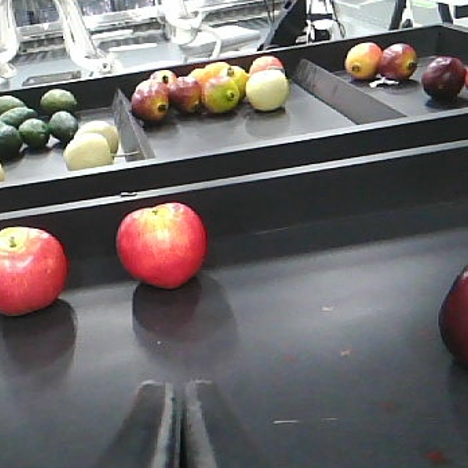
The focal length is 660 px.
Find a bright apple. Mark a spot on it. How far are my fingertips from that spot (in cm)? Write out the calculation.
Where the fingertips would meet: at (176, 432), depth ≈ 12.0 cm
Bright apple: at (20, 266), depth ≈ 69.2 cm
Ahead = object depth - fingertip depth = 69.2 - 12.0 = 57.2 cm
Right of the fingertips ≈ -16.1 cm
Down from the fingertips ≈ -3.0 cm
Straight-line distance = √(ahead² + right² + down²) = √(57.2² + (-16.1)² + (-3.0)²) = 59.5 cm
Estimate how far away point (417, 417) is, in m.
0.502
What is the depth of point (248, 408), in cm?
54.1
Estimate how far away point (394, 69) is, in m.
1.411
